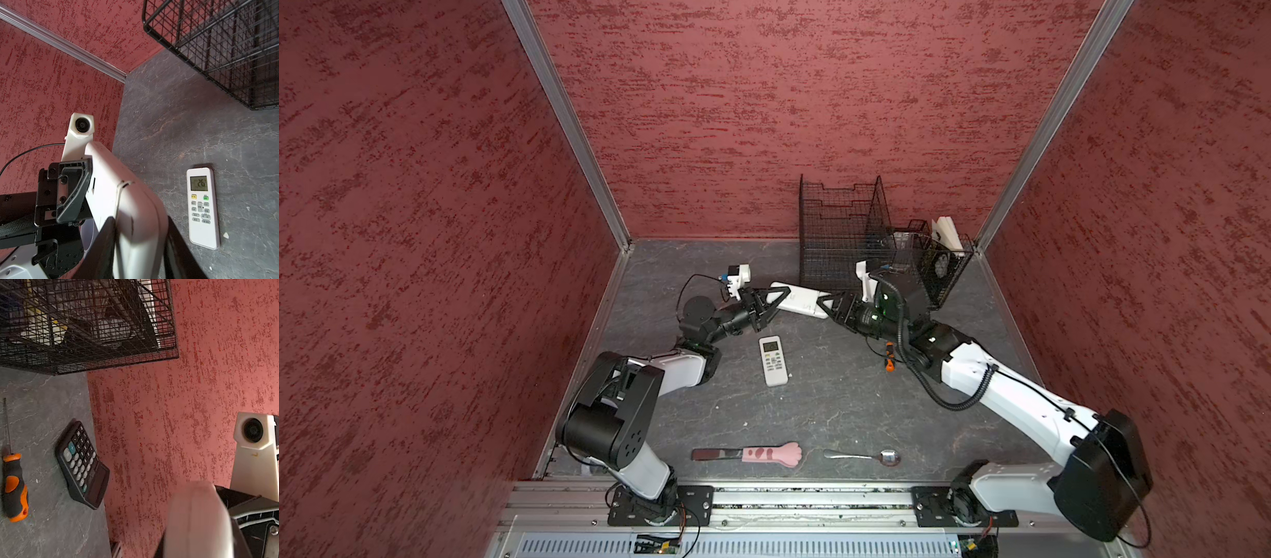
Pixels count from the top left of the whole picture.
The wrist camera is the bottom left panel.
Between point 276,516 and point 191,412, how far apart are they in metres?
0.56

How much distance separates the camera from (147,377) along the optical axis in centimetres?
76.4

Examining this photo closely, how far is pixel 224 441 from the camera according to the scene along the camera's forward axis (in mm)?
739

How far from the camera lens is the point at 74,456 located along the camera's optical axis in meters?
0.56

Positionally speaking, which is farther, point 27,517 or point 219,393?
point 219,393

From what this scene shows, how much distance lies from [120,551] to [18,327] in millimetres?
642

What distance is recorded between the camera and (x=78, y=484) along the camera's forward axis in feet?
1.82

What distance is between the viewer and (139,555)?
0.81 metres

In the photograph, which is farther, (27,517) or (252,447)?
(27,517)

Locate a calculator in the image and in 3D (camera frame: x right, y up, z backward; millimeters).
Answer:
(82, 465), at (-106, -85, -582)

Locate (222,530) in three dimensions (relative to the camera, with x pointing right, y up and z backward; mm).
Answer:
(22, -27, -66)

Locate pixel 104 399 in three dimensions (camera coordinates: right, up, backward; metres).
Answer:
(-0.093, 0.054, -0.792)

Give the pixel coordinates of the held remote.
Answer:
[198,548]

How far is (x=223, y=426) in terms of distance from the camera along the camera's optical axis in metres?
0.74

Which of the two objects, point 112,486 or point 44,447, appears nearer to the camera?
point 44,447

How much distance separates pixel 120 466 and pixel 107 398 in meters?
0.19

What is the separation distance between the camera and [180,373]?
0.75 metres

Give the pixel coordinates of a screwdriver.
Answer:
(13, 489)

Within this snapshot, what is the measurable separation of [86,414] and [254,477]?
51.1 centimetres

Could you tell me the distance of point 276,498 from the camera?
0.22m
